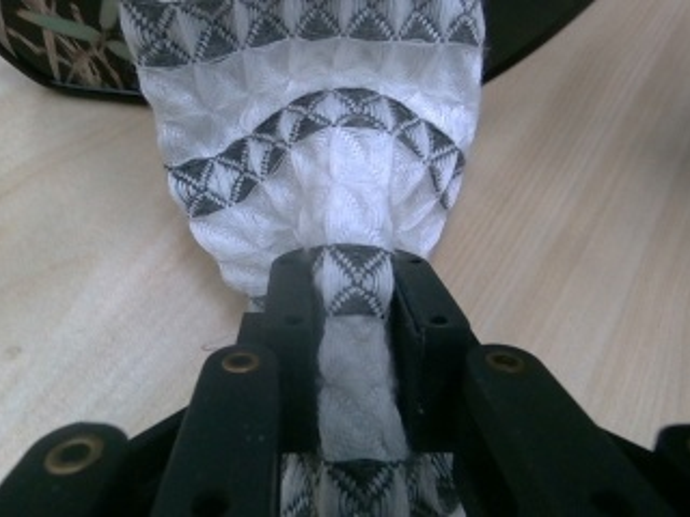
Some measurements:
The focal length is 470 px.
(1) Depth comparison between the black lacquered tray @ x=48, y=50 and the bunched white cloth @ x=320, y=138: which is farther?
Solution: The black lacquered tray.
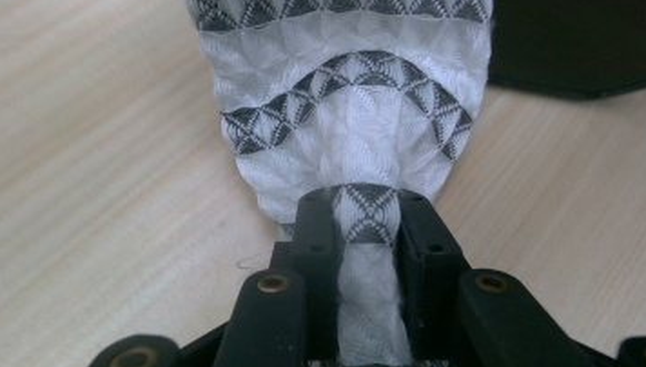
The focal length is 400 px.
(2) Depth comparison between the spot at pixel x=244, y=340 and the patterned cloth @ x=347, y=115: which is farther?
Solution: The patterned cloth @ x=347, y=115.
